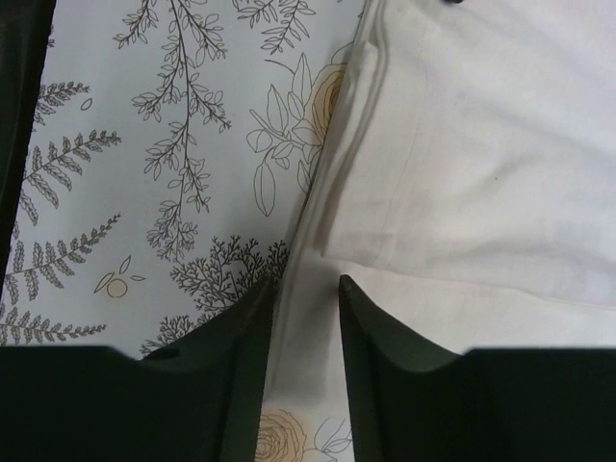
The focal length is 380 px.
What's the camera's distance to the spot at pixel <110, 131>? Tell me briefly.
It's about 0.137 m away.
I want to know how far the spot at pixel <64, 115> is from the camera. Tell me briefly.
That's 0.133 m.
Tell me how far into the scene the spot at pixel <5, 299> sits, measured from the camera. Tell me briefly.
That's 0.137 m.
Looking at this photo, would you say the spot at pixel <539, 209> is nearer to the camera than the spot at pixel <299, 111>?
No
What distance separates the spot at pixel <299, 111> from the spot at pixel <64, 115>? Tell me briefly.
I get 0.085 m.
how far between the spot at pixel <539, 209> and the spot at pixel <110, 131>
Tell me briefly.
Around 0.184 m, point to point.
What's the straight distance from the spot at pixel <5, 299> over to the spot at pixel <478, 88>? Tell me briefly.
The distance is about 0.205 m.
